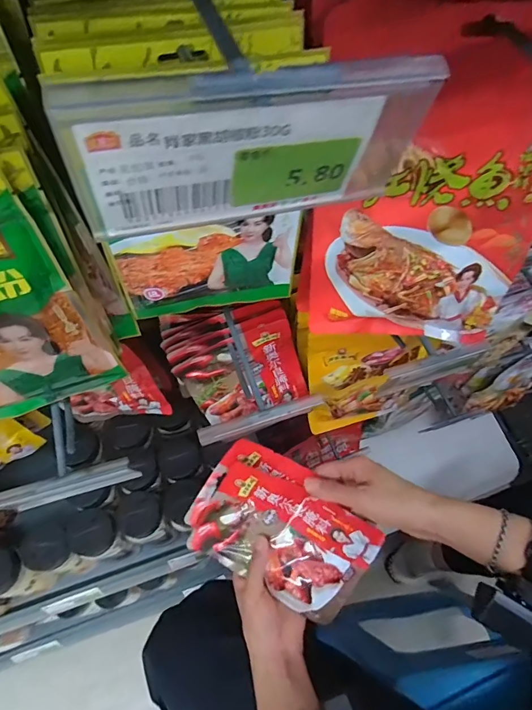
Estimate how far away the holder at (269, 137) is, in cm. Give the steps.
Opposite edges: (44, 107), (449, 75)
True size ≈ 11.5 cm
Apparent size = √((449 - 44)² + (107 - 75)²) = 406 px
Focal length ≈ 420 px
Depth = focal length · true size / apparent size = 420 · 11.5 / 406 = 11.9 cm
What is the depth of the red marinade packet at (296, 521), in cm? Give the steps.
Opposite edges: (204, 483), (361, 576)
True size ≈ 19.1 cm
Apparent size = √((361 - 204)² + (576 - 483)²) = 182 px
Depth = focal length · true size / apparent size = 420 · 19.1 / 182 = 44.1 cm
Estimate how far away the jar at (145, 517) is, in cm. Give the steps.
Opposite edges: (133, 492), (145, 544)
True size ≈ 7.3 cm
Apparent size = √((145 - 133)² + (544 - 492)²) = 53 px
Depth = focal length · true size / apparent size = 420 · 7.3 / 53 = 57.8 cm
